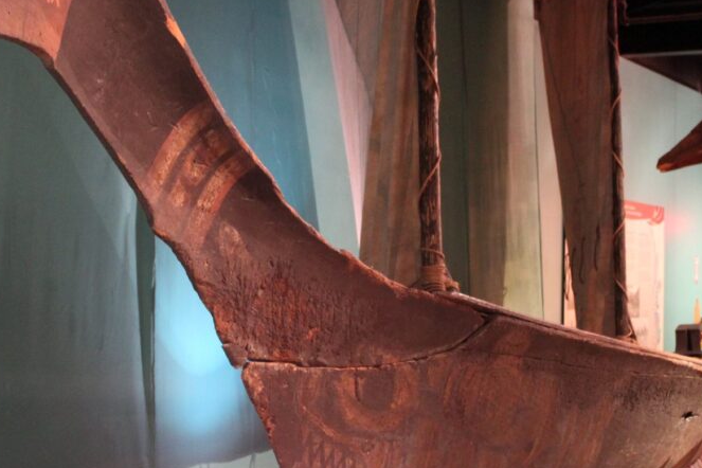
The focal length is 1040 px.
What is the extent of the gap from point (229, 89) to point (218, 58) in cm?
14

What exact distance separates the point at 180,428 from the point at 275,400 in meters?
2.23

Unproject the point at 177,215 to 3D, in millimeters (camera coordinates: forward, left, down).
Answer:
(2125, 353, -38)

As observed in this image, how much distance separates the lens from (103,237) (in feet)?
13.9

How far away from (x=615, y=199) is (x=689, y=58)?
4568 millimetres

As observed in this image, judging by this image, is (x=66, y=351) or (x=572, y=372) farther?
(x=66, y=351)

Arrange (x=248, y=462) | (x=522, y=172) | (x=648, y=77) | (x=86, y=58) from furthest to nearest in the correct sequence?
(x=648, y=77)
(x=522, y=172)
(x=248, y=462)
(x=86, y=58)

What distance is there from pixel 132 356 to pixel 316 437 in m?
2.03

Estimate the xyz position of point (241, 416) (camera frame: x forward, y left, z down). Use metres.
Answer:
(4.87, 0.51, 0.85)

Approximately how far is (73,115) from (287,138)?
49.8 inches

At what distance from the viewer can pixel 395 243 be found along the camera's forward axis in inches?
146

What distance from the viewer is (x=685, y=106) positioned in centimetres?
909

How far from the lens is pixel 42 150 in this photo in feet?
13.4

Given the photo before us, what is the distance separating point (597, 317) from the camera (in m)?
5.13

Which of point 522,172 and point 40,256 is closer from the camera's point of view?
point 40,256

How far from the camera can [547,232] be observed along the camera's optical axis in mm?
6998

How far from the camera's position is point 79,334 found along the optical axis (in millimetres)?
4153

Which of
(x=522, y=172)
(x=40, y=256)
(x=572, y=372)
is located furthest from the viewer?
(x=522, y=172)

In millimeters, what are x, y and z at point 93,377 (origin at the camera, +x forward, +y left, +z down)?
(4186, 1026, 573)

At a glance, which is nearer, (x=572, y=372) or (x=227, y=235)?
(x=227, y=235)

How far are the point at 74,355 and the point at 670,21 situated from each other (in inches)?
233

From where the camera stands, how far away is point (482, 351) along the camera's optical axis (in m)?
2.82

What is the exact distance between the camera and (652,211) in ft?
27.3
